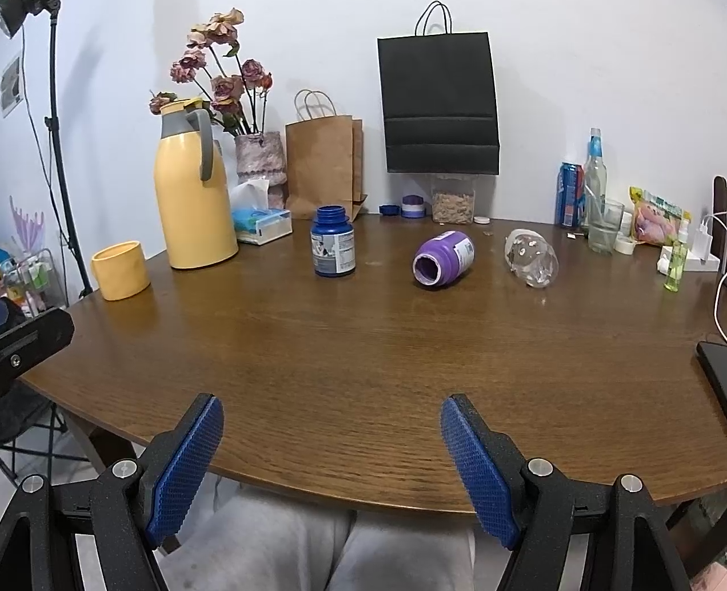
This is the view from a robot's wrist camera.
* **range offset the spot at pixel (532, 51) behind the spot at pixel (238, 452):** 16.1 in
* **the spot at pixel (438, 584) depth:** 9.2 in
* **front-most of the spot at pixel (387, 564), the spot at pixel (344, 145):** the spot at pixel (387, 564)
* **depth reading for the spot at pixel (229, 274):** 21.5 in
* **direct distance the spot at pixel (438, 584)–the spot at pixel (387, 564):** 2.1 in
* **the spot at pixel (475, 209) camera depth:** 34.0 in
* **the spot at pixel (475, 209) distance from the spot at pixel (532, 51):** 18.0 in
